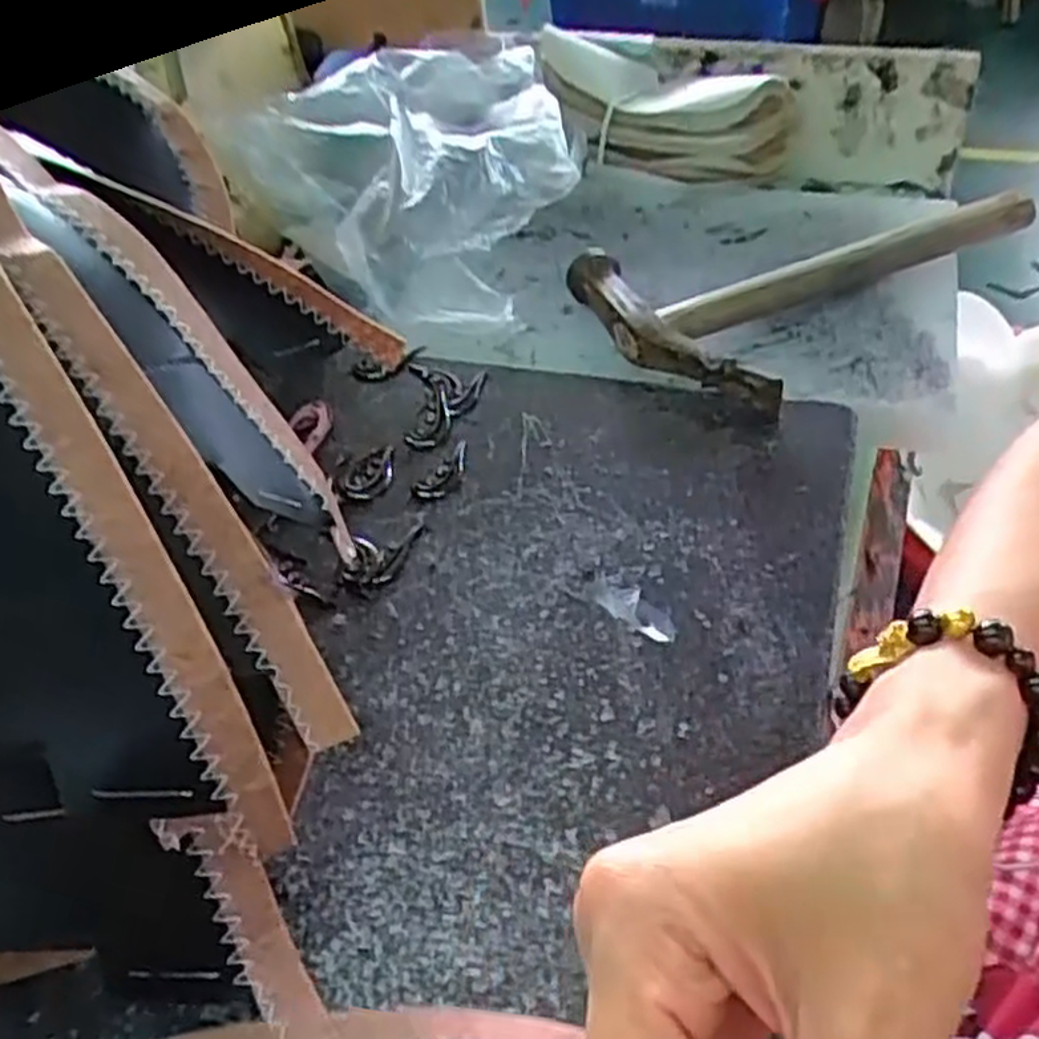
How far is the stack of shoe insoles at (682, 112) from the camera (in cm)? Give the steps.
Edges: (541, 67), (796, 123)
Physical span ≈ 16.5 cm
Span in the image = sqrt((796 - 541)^2 + (123 - 67)^2) = 261 px
Focal length ≈ 960 px
Distance from the camera = focal length * physical span / span in the image = 960 * 16.5 / 261 = 60.7 cm
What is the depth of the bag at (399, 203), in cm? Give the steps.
Edges: (217, 146), (577, 146)
Physical span ≈ 20.2 cm
Span in the image = 577 - 217 = 360 px
Distance from the camera = focal length * physical span / span in the image = 960 * 20.2 / 360 = 53.9 cm
